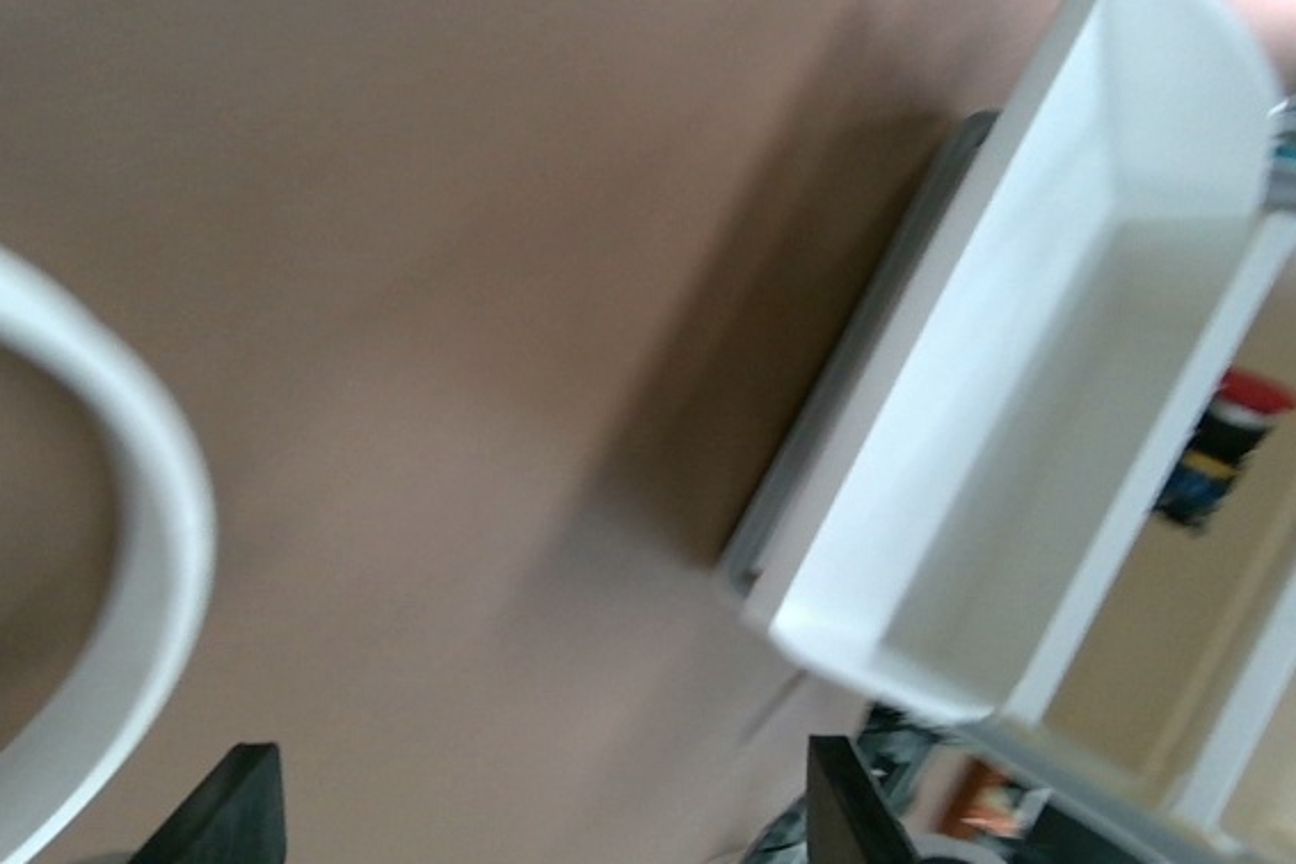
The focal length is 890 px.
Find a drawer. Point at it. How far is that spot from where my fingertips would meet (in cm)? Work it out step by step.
Where the fingertips would meet: at (550, 758), depth ≈ 16.4 cm
Drawer: at (1036, 437), depth ≈ 42.1 cm
Ahead = object depth − fingertip depth = 42.1 − 16.4 = 25.7 cm
Right of the fingertips ≈ 21.6 cm
Down from the fingertips ≈ -5.6 cm
Distance = √(ahead² + right² + down²) = √(25.7² + 21.6² + (-5.6)²) = 34.0 cm
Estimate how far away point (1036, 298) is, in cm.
40.8
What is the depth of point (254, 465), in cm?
22.1
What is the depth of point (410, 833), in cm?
34.5
